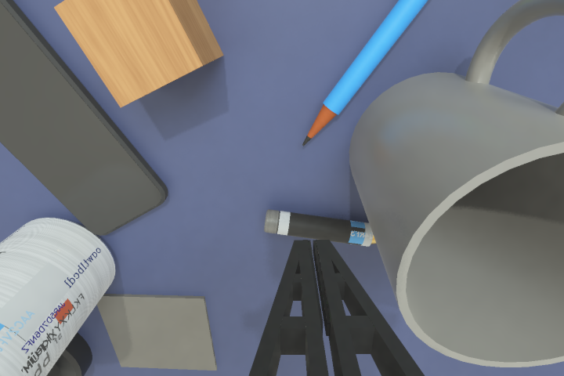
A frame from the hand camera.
Question: how do i move the hand so it points straight at the can near [24, 300], left/right and up/down
Use millimeters.
Answer: Left 147 mm / down 68 mm.

Question: Estimate how far from the lens the mug near [511, 229] is. Use millimeters.
Answer: ~162 mm.

Question: Shift the hand to face the block near [140, 41]: how much over and up or down (millimeters)?
Answer: Left 68 mm / up 59 mm.

